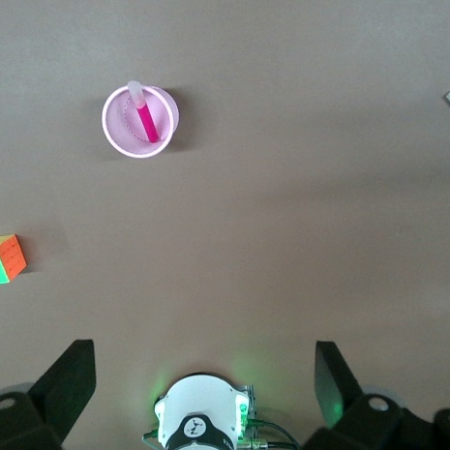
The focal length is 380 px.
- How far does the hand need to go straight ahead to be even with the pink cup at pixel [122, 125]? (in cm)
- 38.8 cm
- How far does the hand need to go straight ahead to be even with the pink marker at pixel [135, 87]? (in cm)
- 29.5 cm
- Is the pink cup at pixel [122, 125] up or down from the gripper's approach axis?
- up
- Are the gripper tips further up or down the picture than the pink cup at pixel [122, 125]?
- down
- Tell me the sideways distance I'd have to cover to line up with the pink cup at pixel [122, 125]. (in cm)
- 14.4 cm to the left
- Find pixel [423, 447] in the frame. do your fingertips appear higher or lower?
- higher
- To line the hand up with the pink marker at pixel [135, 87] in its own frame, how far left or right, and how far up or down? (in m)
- 0.102 m to the left and 0.196 m up
